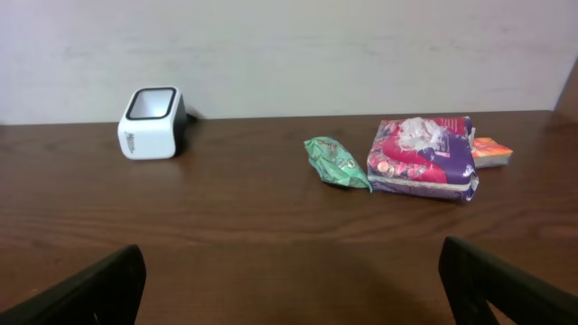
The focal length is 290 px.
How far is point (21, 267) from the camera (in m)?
0.30
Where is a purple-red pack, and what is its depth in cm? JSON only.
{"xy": [422, 157], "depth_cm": 35.9}
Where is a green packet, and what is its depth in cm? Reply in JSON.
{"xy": [336, 162], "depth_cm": 39.4}
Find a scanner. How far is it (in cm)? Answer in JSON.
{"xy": [151, 124], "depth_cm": 44.9}
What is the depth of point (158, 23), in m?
0.52
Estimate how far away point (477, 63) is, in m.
0.56
